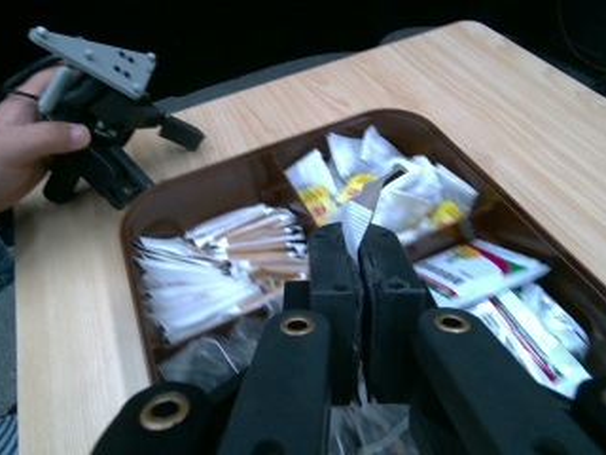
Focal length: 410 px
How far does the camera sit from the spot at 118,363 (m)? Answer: ~0.295 meters
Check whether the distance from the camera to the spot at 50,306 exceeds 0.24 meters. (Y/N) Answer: Y
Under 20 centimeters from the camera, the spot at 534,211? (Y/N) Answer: N
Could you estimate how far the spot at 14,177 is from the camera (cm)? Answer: ~30.5 centimeters
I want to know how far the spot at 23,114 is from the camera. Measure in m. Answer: ~0.297 meters
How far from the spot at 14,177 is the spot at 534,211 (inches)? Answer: ~16.3 inches
